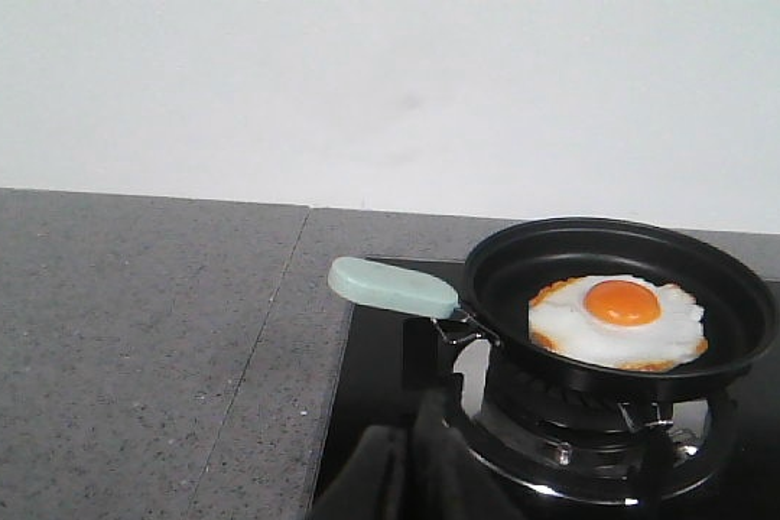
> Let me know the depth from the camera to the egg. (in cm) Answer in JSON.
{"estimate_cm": 37.7}
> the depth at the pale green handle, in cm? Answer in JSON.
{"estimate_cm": 31.9}
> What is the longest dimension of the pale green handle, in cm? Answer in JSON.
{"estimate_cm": 6.3}
